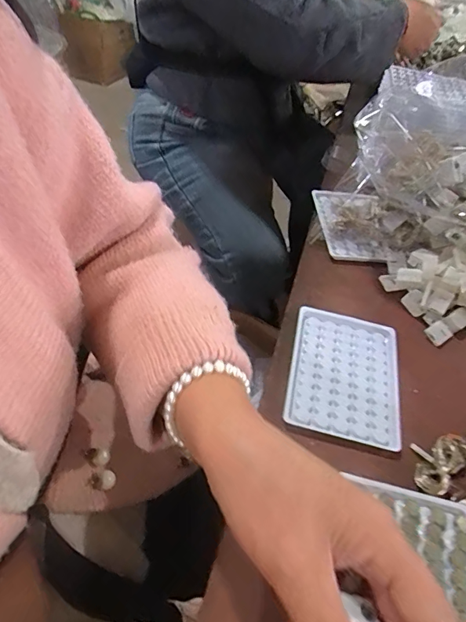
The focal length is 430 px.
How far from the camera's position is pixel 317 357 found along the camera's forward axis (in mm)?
395

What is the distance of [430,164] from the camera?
0.444 metres

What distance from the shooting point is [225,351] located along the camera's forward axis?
0.844 feet

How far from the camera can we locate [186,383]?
0.800 ft

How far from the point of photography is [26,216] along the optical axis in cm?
22.9

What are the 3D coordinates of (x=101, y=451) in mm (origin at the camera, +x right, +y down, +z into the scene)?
(-113, 121, 367)

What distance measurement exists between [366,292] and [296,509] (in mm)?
322

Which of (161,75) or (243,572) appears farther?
(161,75)

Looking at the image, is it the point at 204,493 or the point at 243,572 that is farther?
the point at 204,493

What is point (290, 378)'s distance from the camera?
0.374 m

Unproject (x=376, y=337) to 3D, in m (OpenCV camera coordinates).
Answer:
(0.140, 0.026, 0.418)

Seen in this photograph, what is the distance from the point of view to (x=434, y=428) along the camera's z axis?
0.362 meters

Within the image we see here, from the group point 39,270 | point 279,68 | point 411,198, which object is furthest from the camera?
point 279,68

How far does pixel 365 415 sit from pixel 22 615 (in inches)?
11.29

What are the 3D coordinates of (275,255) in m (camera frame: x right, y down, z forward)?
(0.083, -0.111, 0.847)

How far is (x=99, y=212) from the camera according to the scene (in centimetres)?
29.6

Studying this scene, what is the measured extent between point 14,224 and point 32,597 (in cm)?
25.2

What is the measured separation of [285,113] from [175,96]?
23.5 cm

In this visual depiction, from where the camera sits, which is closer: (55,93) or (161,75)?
(55,93)

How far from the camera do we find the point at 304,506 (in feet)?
0.628

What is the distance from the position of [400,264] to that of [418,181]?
9.2 centimetres

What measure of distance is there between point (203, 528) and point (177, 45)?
31.74 inches

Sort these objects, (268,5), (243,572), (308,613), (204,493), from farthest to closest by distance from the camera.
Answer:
(268,5), (204,493), (243,572), (308,613)
